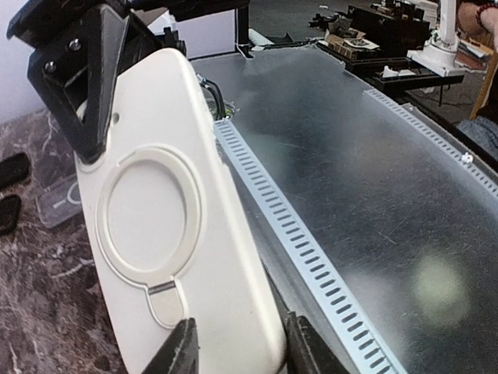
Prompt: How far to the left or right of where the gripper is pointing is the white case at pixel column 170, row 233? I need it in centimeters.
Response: left 2.7 cm

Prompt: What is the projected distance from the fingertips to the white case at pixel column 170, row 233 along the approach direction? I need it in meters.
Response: roughly 0.025 m

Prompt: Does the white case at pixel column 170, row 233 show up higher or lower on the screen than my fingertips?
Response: higher

